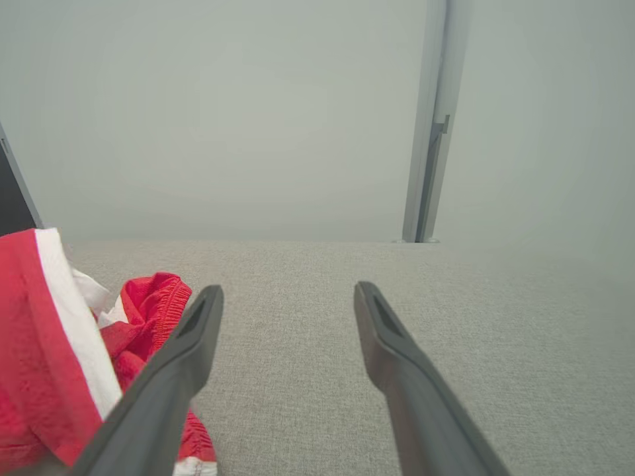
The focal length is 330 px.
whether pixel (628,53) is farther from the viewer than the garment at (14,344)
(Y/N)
Y
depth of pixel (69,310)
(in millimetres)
About 165 mm
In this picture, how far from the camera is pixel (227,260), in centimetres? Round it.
About 41 cm
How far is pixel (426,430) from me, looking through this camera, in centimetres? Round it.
About 6 cm
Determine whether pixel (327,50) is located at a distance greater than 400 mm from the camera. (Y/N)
Y
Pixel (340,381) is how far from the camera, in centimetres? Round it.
About 24 cm
